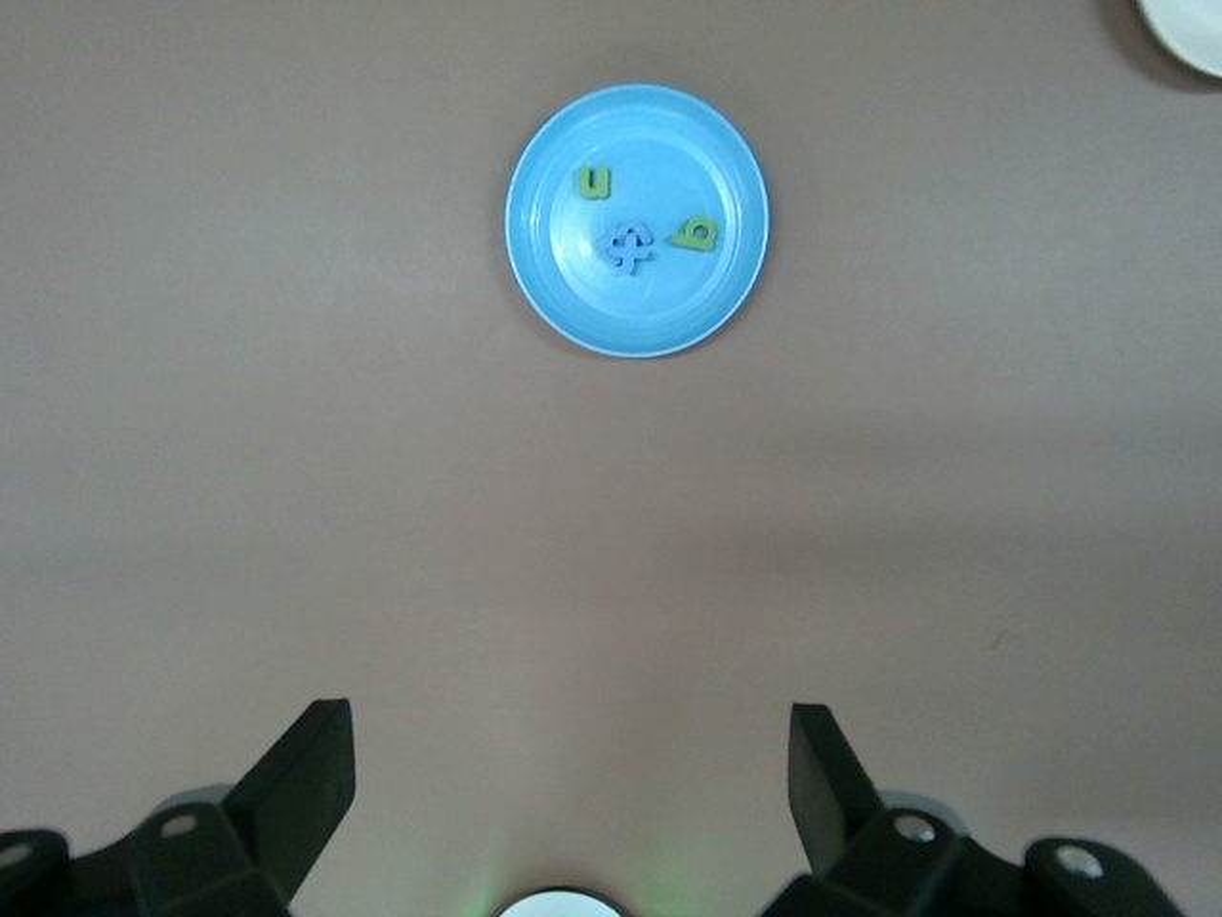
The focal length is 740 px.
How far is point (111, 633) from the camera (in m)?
0.642
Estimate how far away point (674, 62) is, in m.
0.562
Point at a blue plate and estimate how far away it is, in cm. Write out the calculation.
Position in the image: (571, 287)
Edges: (542, 317), (732, 126)
Size in pixels = √((732 - 542)² + (317 - 126)²) = 269 px
Actual size ≈ 20.0 cm
Depth = focal length × actual size / size in pixels = 740 × 20.0 / 269 = 55.0 cm
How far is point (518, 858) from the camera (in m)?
0.675
